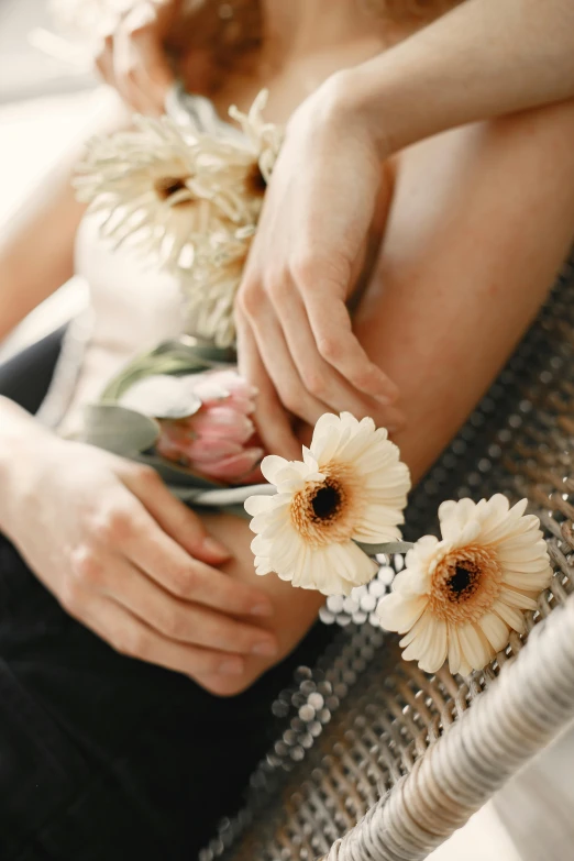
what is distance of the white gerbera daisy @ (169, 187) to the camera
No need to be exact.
The camera is 55 cm from the white gerbera daisy @ (169, 187).
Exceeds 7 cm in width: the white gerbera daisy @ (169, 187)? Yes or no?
yes
